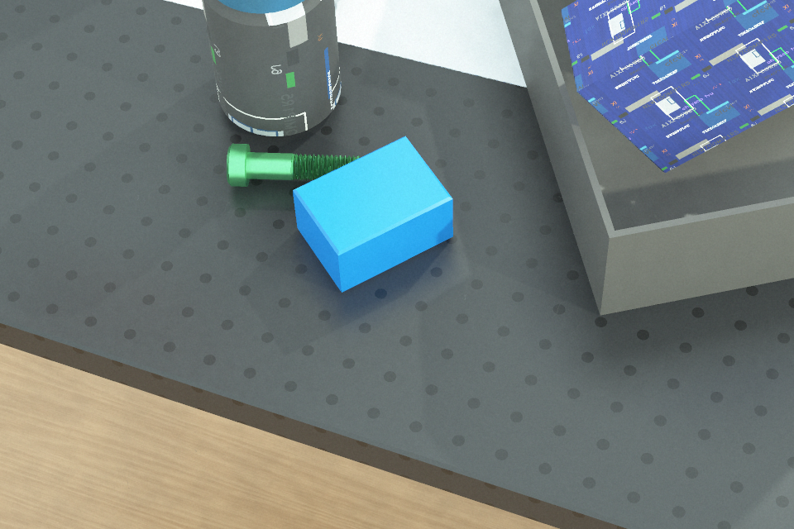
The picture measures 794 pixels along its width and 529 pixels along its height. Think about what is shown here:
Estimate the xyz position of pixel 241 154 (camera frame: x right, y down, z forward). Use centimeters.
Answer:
(-8.9, -6.3, 106.4)

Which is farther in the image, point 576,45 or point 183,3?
point 183,3

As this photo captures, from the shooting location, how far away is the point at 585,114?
1.100 meters

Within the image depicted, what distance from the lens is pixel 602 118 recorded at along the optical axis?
109.8 centimetres

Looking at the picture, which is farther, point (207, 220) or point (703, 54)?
point (207, 220)

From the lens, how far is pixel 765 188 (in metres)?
1.066

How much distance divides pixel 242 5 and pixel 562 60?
219mm

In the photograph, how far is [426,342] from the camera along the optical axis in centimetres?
101.9

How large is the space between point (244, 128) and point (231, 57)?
0.209ft

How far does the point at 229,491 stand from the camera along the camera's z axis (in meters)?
1.830

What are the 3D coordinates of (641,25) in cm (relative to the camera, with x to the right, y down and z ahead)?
(12.6, -12.3, 95.4)

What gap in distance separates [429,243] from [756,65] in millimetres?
211

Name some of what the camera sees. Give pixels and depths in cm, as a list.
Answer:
- block (374, 213): 102.0 cm

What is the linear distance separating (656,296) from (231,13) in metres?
0.280

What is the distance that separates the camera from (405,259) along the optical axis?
104.7 centimetres

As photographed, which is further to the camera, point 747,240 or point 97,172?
point 97,172

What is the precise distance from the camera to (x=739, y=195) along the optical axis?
106.4 cm

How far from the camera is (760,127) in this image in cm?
109.1
